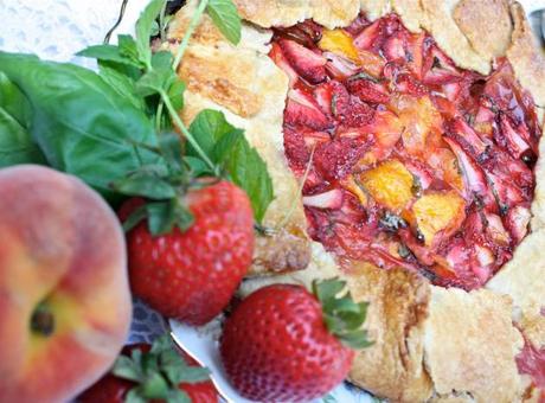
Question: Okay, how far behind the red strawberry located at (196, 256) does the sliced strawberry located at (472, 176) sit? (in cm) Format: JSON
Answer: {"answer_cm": 12.3}

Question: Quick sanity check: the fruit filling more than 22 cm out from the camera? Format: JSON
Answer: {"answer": true}

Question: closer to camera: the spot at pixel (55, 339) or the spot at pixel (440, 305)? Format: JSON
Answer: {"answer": "spot at pixel (55, 339)"}

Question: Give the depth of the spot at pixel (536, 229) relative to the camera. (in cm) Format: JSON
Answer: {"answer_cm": 49.3}

